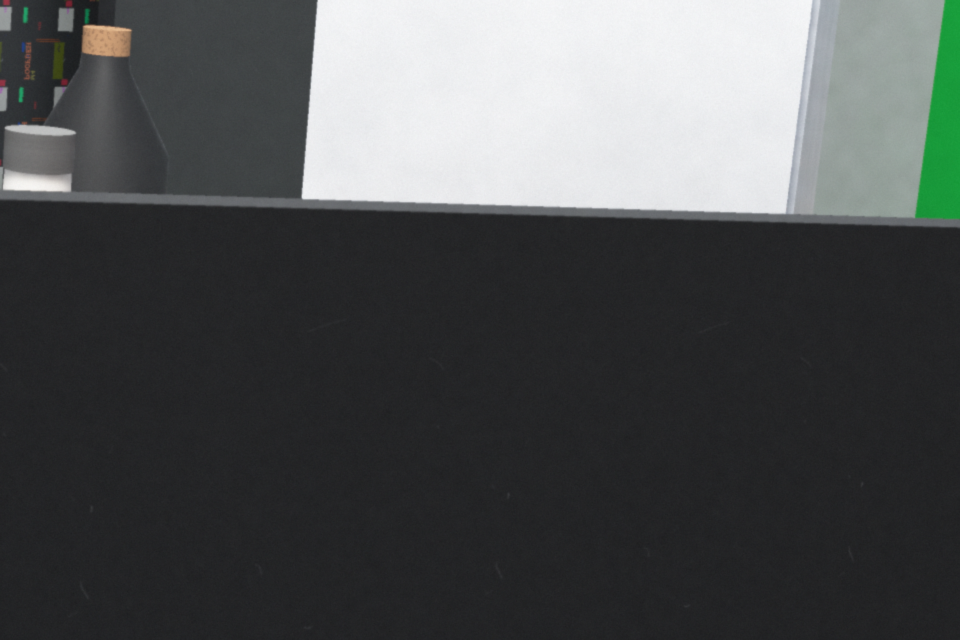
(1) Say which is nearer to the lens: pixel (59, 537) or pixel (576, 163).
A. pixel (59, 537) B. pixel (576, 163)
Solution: A.
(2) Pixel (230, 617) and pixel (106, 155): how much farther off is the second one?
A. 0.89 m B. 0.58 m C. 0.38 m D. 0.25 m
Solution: B.
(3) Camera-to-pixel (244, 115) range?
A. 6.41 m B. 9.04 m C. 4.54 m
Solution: C.
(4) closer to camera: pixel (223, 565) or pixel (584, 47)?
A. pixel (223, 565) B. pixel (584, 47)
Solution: A.
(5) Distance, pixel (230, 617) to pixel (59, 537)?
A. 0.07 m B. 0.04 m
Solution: A.
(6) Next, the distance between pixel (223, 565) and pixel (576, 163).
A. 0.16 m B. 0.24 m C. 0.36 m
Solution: C.
